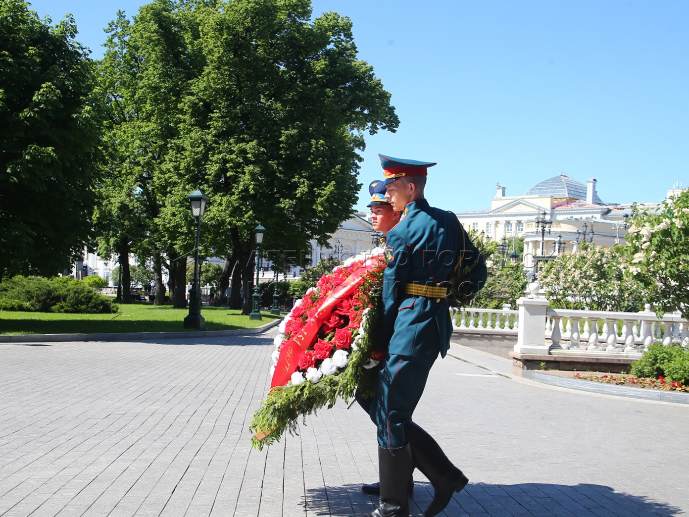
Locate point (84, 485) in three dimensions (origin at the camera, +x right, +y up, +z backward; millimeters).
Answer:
(-1729, -1511, -4959)

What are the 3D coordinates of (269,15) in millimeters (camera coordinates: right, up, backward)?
(-3310, 10743, -33196)

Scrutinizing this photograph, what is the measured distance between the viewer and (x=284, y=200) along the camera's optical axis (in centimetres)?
3278

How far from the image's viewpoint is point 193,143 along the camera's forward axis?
3351 cm

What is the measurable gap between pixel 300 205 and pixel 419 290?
95.7ft

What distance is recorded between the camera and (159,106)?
35666 mm

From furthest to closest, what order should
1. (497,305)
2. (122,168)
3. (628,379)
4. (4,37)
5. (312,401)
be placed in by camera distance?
(122,168), (497,305), (4,37), (628,379), (312,401)

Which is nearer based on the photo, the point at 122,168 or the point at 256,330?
the point at 256,330

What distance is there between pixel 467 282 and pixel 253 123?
30036 mm

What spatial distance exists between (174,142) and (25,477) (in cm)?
3079

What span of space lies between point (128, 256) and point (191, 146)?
50.0 ft

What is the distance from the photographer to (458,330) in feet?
73.6

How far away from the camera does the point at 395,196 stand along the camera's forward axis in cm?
456

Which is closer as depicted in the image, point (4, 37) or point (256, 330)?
point (4, 37)

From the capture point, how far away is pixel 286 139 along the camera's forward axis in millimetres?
32358

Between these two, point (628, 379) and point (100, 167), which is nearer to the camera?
point (628, 379)

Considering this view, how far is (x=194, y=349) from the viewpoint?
17.9 m

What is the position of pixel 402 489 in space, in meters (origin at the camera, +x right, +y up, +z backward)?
(0.33, -1.32, -4.24)

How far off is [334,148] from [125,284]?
65.9 ft

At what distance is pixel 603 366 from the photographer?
14.9m

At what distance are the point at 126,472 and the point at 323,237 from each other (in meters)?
30.7

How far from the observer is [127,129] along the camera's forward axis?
3856 centimetres

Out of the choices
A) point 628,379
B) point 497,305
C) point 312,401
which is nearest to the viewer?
point 312,401
